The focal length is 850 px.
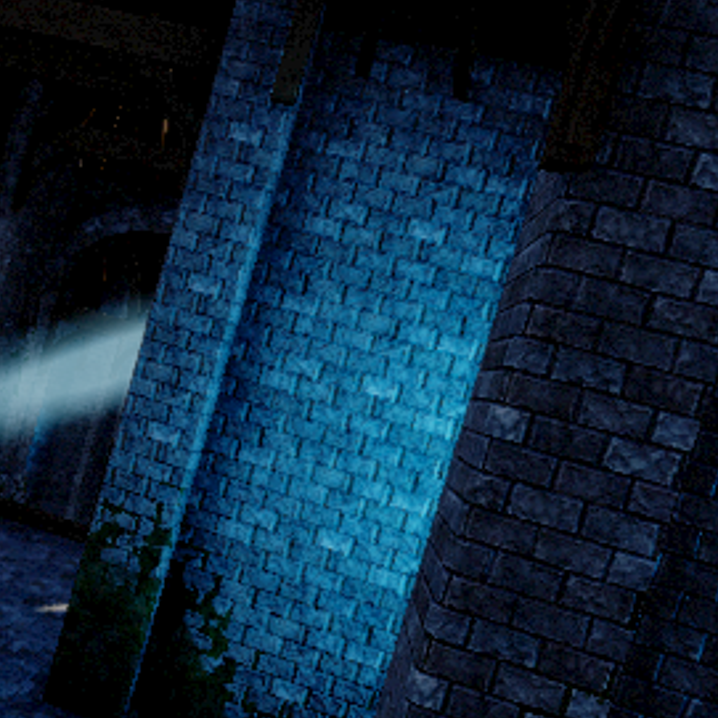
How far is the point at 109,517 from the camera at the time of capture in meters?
7.94

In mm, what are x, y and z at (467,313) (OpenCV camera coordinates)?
(935, -401, 8404)

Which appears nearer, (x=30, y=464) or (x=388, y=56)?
(x=388, y=56)

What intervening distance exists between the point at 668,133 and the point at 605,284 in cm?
84

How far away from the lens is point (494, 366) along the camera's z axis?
5331mm

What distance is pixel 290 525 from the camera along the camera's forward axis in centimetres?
828

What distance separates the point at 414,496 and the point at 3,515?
29.0 feet

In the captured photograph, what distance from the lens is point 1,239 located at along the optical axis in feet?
46.2

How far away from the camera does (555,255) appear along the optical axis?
193 inches

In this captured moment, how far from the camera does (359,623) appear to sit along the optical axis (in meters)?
8.27

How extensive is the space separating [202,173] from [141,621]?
4.38 metres

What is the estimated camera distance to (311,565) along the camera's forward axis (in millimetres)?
8271

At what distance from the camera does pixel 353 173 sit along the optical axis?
842cm

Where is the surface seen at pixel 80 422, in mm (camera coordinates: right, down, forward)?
(-7876, 1817, 22779)

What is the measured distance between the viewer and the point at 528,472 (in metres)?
4.86

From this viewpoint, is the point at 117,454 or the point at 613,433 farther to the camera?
the point at 117,454

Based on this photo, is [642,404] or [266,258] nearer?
[642,404]

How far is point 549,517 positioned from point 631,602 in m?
0.60

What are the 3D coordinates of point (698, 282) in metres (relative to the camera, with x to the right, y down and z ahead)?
(1.70, -0.38, 4.92)

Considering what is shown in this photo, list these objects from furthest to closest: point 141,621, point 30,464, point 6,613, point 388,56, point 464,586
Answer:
point 30,464 > point 6,613 > point 388,56 > point 141,621 > point 464,586

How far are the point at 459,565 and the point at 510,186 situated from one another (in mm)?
4609

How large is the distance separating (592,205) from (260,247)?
13.4ft

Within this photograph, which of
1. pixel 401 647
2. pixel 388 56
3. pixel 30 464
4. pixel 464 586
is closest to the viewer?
pixel 464 586
